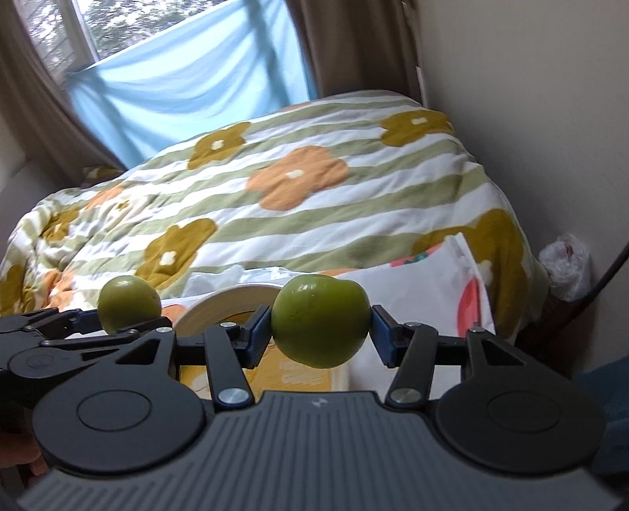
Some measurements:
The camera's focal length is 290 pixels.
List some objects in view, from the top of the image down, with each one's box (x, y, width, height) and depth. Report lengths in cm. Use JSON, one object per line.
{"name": "light blue cloth", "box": [66, 0, 250, 168], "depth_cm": 122.0}
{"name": "brown curtain", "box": [287, 0, 134, 101], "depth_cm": 108.3}
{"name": "striped floral blanket", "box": [0, 91, 547, 245], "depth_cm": 72.4}
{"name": "yellow wooden tray", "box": [174, 284, 175, 117], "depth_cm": 25.3}

